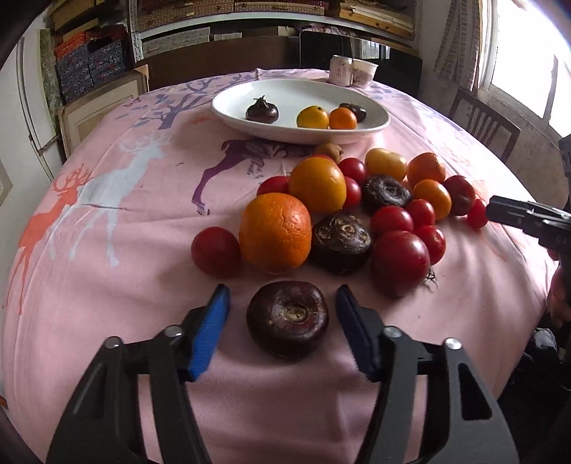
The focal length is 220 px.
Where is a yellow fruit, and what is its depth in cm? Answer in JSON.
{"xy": [316, 181], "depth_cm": 12.8}
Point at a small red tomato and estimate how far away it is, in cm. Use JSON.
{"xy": [433, 237], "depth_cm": 12.1}
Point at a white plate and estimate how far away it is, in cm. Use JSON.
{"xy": [292, 95], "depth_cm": 34.7}
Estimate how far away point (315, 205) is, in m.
0.133
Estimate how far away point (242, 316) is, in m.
0.115
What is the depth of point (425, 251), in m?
0.106
